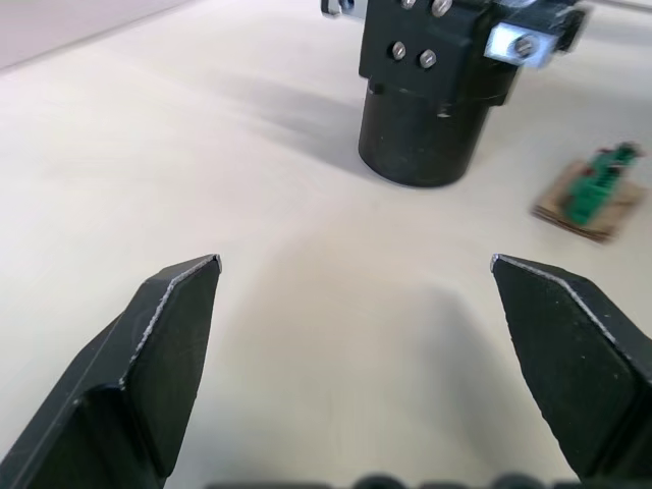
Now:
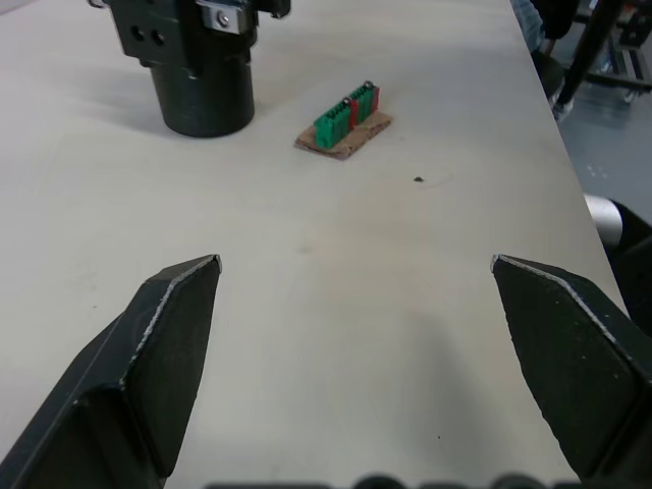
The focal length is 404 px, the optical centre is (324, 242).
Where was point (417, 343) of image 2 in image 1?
out of view
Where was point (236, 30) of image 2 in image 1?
[536, 62]
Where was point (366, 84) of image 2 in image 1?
[629, 146]
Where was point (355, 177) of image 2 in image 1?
[631, 272]
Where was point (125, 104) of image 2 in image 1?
[307, 129]
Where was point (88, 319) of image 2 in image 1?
[333, 464]
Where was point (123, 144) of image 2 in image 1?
[316, 181]
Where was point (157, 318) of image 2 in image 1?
on the gripper
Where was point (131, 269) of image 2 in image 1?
[376, 380]
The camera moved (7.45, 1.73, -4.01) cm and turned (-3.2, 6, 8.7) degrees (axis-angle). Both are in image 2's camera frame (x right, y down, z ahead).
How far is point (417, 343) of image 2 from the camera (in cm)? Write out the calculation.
In image 1: out of view, so can't triangulate
Depth ≈ 12.4 cm
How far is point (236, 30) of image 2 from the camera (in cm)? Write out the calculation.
In image 1: (536, 62)
Lens distortion: small
Without the rotation = (536, 62) rotated by (3.2, -6, -8.7) degrees = (460, 16)
Parallax in x = 460 - 236 = 224 px
Pixels from centre = 460 - 324 = 136 px
Depth = (focal length * move right - pixels from centre * move ahead) / parallax = (404 * 7.45 - 136 * (-4.01)) / 224 = (3009.8 - (-545.36)) / 224 = 3555.16 / 224 = 15.9 cm
